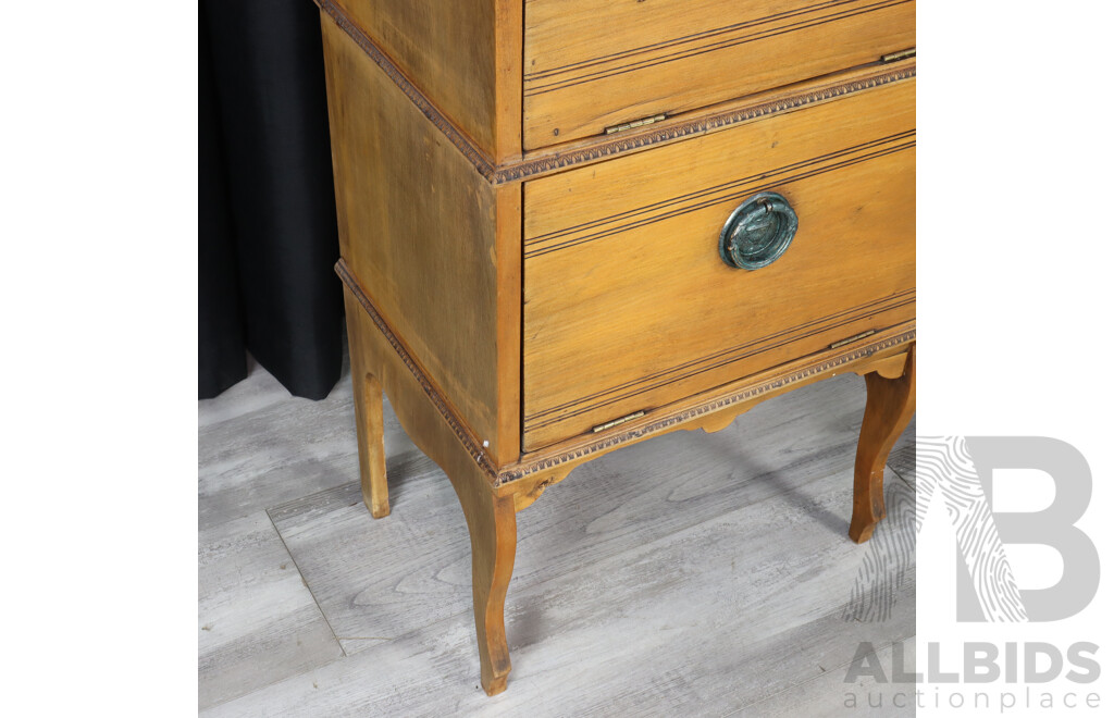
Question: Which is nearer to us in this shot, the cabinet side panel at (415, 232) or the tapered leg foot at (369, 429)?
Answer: cabinet side panel

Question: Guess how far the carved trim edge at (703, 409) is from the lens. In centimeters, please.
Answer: 169.6

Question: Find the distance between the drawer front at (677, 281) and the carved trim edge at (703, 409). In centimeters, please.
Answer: 16.7

